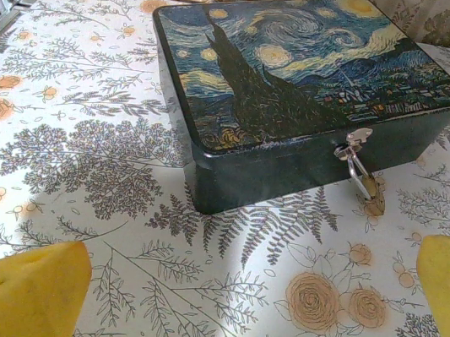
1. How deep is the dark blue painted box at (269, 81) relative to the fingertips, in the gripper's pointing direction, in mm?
The gripper's remaining advance to be level with the dark blue painted box at (269, 81) is 181 millimeters.
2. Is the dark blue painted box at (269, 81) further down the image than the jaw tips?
No.
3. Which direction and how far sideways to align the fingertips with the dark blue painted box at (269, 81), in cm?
The left-right offset of the dark blue painted box at (269, 81) with respect to the end effector is 1.5 centimeters right.
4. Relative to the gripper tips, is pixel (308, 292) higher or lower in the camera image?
Pixel (308, 292) is lower in the camera image.
